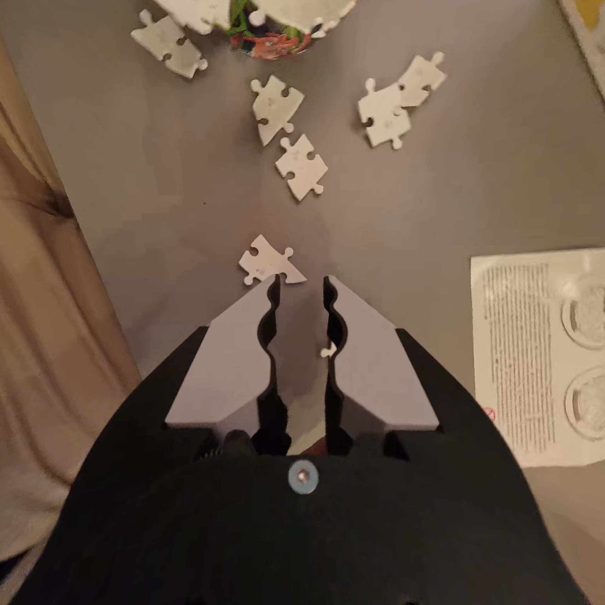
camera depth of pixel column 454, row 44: 16.7 cm
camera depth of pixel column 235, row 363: 7.9 cm
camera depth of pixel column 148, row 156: 15.8 cm
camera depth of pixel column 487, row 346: 17.8 cm
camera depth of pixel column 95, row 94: 15.4 cm
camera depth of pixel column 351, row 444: 16.5 cm
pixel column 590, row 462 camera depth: 18.3 cm
